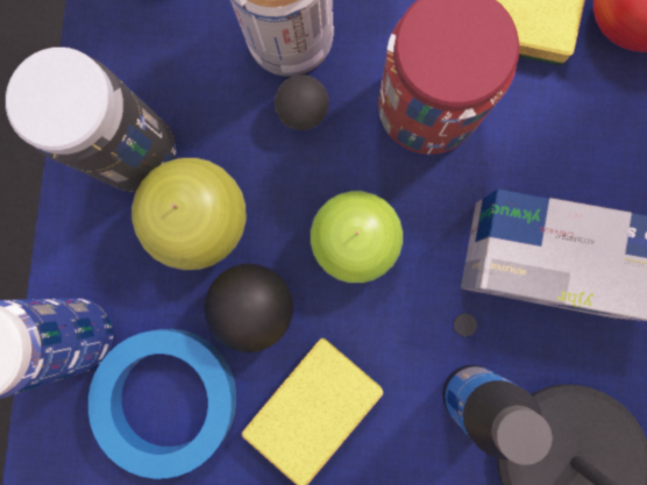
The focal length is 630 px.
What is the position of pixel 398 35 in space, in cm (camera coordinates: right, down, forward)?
(4.6, -12.7, 38.7)

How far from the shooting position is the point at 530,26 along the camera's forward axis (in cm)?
48.9

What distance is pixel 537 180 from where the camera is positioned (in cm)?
50.5

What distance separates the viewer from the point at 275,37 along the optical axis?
434 mm

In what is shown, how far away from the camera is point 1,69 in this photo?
145.1 centimetres

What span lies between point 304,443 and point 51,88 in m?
0.301

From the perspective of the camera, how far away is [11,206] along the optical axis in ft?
4.677

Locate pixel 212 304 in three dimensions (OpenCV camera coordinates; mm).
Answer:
(-80, 44, 448)

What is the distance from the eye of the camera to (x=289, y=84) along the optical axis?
0.478 meters

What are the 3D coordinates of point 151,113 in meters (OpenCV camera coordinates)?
(-0.126, -0.095, 0.458)

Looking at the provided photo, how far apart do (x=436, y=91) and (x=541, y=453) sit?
0.217 metres

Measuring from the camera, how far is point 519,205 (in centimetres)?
43.1

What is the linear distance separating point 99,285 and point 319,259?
0.616ft

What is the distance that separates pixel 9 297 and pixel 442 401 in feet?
4.001

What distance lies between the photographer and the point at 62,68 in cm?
36.9

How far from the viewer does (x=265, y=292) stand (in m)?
0.445

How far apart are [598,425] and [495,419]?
15.3 cm
